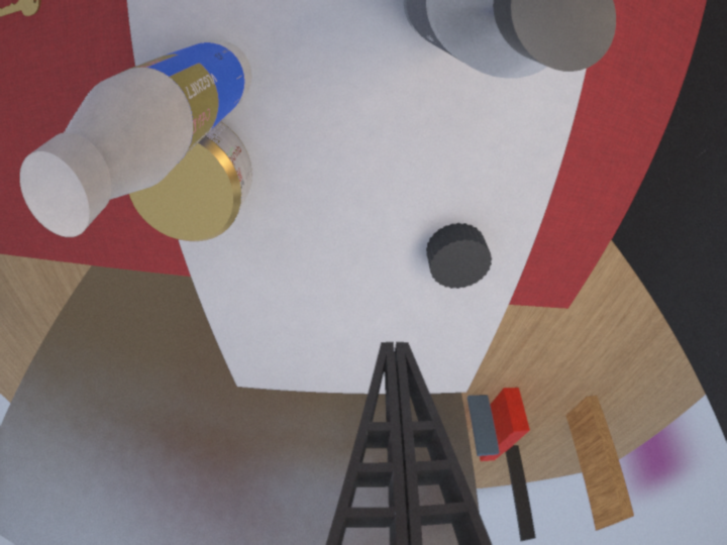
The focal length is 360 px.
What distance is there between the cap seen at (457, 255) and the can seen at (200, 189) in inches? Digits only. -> 7.1
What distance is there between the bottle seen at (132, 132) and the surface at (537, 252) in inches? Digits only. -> 11.4
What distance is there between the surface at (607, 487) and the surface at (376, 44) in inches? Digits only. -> 111.9
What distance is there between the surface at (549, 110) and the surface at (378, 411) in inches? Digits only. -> 20.5
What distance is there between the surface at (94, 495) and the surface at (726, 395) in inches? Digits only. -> 33.6
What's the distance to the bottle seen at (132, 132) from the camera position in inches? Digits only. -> 3.7
